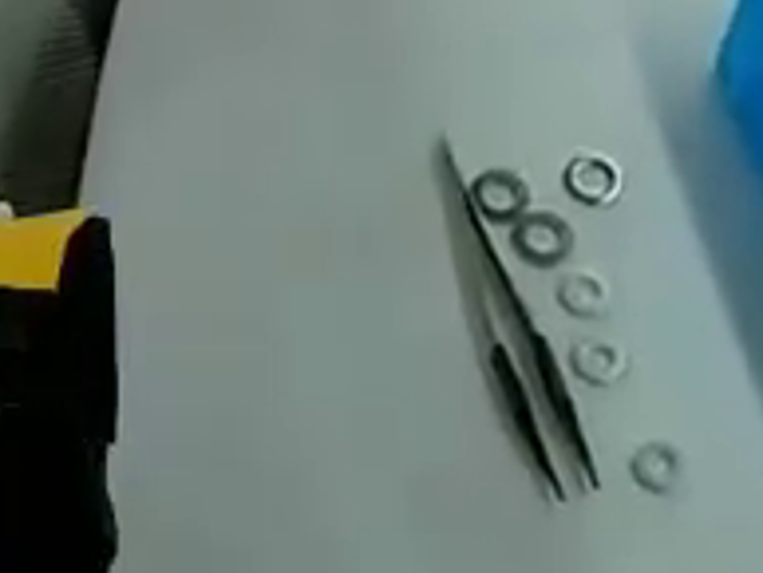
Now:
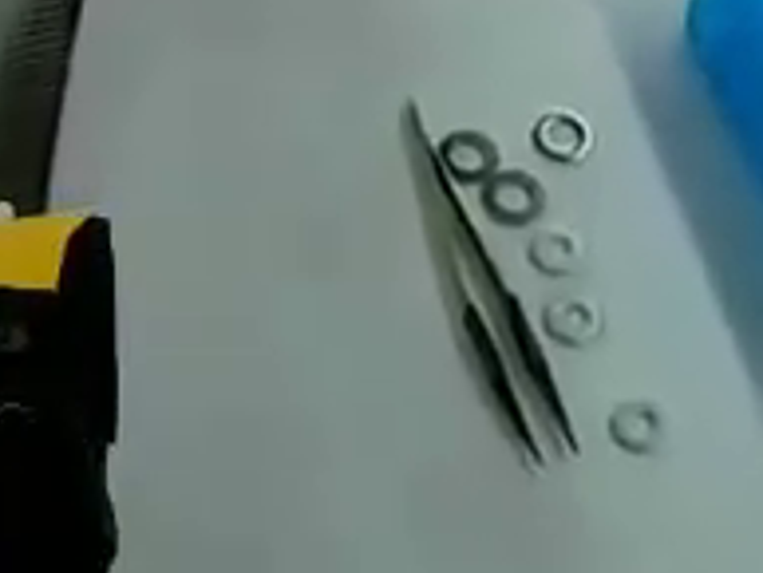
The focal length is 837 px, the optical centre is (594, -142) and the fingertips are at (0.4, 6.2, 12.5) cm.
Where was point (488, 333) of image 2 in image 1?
[514, 371]
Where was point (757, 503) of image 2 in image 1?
out of view
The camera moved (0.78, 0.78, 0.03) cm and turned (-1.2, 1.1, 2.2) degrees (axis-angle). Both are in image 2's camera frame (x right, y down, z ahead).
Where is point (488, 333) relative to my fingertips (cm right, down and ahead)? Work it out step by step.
In image 1: (514, 371)
Lens distortion: too large to triangulate
Depth ≈ 19.6 cm
Right of the camera ≈ -2.8 cm
Down from the camera ≈ 12.7 cm
From the fingertips = (right, down, depth) - fingertips = (-2.8, 12.7, 19.6) - (0.4, 6.2, 12.5) = (-3.2, 6.5, 7.1) cm
Between the fingers? no
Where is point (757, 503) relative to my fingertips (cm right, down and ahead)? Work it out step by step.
In image 1: out of view, so can't triangulate
Depth ≈ 16.3 cm
Right of the camera ≈ 4.1 cm
Down from the camera ≈ 16.4 cm
From the fingertips = (right, down, depth) - fingertips = (4.1, 16.4, 16.3) - (0.4, 6.2, 12.5) = (3.7, 10.2, 3.8) cm
Between the fingers? no
